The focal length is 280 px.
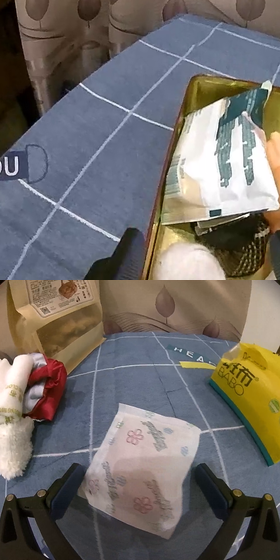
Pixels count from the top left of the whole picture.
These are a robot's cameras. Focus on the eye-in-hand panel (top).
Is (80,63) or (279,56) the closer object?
(279,56)

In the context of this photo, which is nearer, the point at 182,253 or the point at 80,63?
the point at 182,253

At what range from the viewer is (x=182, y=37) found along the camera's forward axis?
1.331 ft

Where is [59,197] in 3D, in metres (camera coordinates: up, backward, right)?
(-0.047, -0.230, -0.071)

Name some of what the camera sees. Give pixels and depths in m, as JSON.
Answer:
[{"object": "white packet", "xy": [223, 159], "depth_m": 0.172}, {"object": "white fluffy ball", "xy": [188, 276], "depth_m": 0.145}, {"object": "desk", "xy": [84, 136], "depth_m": 0.273}]

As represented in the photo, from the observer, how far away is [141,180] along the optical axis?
9.37 inches

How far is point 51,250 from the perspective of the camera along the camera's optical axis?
0.196 meters

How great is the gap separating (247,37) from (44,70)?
0.449m

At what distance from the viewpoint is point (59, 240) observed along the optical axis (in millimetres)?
202

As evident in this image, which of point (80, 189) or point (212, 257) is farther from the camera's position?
point (80, 189)

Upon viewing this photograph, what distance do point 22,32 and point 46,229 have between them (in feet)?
1.534

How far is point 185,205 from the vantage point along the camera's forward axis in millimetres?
185

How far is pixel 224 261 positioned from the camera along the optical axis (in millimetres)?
169

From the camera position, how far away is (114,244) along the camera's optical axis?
0.199 m

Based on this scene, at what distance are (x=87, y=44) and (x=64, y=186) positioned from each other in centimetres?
51.6

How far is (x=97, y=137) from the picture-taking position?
10.74 inches

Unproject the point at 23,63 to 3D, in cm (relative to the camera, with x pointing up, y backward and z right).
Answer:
(22.4, -75.7, -35.6)

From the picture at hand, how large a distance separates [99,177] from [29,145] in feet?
0.267
